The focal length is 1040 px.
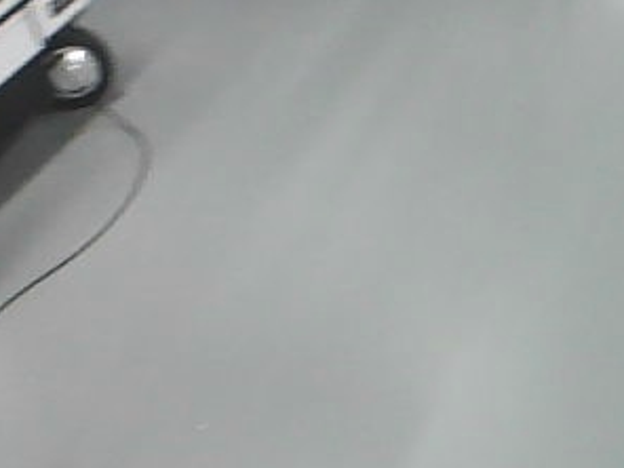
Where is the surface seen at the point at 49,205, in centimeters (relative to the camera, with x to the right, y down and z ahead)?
(-53.9, -5.7, 219.0)

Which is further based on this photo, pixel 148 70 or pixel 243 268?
pixel 148 70

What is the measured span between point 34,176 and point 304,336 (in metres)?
0.875

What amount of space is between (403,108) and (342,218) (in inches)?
15.65

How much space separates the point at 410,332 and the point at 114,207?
753 millimetres

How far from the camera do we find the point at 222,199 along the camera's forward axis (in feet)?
6.859

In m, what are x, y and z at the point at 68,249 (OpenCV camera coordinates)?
(-0.469, 0.032, 2.047)

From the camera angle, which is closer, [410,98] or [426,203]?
[426,203]

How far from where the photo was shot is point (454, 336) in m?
1.648

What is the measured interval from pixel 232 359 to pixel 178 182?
1.909 ft

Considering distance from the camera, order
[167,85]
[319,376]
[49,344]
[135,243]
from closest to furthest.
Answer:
[319,376], [49,344], [135,243], [167,85]

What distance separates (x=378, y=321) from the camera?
1711mm

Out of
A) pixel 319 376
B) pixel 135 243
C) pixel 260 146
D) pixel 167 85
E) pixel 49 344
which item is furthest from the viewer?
pixel 167 85

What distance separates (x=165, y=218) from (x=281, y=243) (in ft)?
0.908

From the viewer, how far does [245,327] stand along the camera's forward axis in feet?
5.769

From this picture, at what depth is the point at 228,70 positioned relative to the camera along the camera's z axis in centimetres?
253.5

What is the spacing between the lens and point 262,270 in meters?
1.878

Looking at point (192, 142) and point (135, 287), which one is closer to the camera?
point (135, 287)

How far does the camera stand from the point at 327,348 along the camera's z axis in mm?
1680

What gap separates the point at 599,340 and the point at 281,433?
0.509 meters

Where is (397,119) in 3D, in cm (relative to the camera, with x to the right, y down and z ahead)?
(18.2, -24.4, 222.2)

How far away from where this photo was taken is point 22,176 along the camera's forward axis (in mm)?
2308

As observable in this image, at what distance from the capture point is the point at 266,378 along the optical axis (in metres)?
1.650
